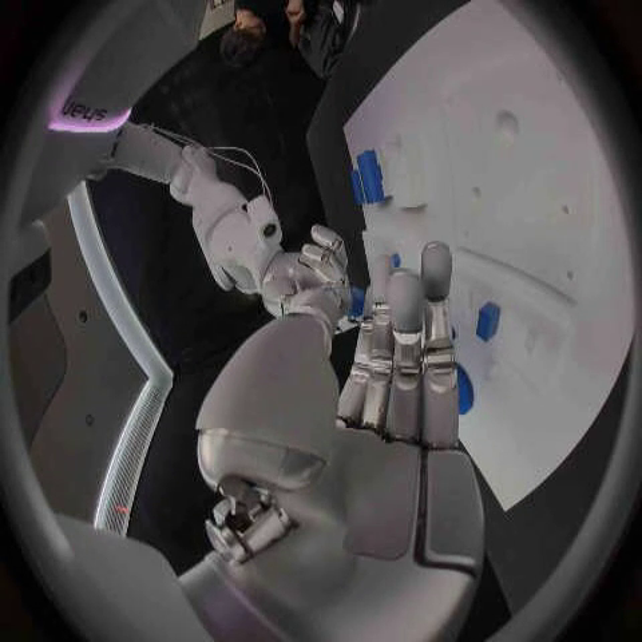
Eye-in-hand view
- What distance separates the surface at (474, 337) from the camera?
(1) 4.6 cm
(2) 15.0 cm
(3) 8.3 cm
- 2
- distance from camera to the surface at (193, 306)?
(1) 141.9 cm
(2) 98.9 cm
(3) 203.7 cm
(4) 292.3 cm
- 1
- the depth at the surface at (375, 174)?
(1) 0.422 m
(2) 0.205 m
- 2
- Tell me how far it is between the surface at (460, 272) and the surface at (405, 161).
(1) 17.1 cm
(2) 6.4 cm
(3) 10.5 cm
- 3
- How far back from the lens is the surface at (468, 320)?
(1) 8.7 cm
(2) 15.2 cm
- 2
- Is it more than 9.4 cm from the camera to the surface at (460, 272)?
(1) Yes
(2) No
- 1
